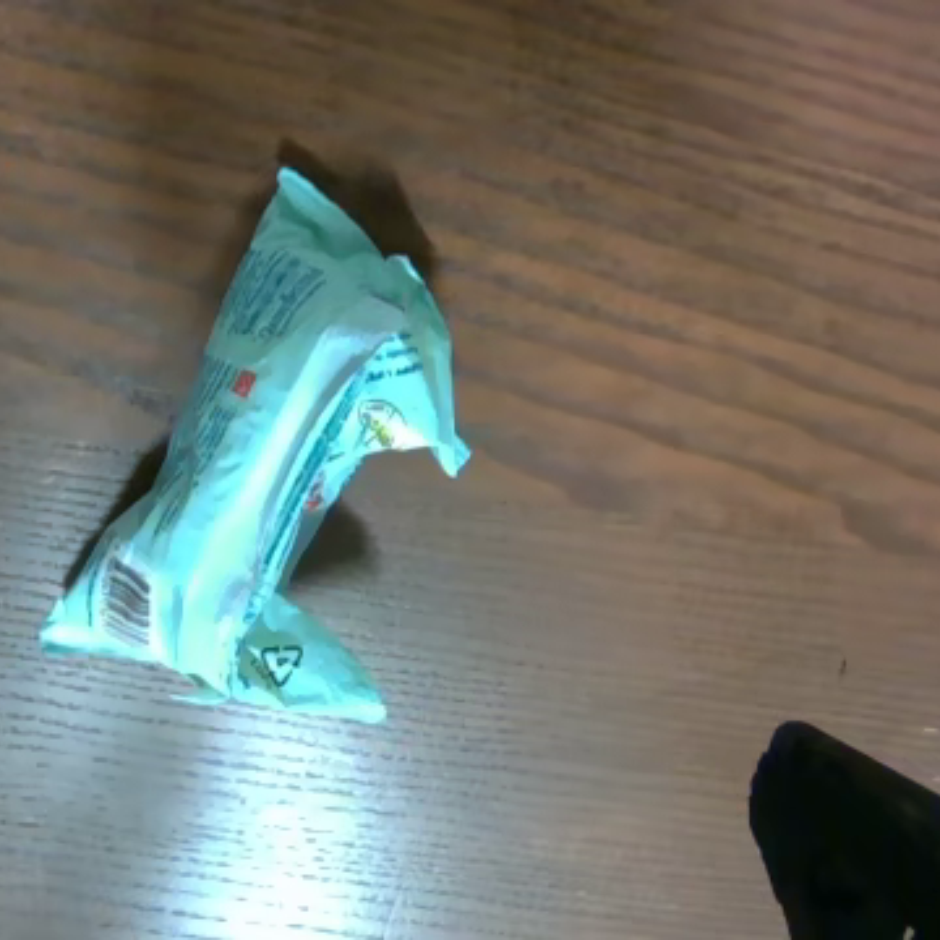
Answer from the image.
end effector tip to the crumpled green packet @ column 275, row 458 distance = 8.3 cm
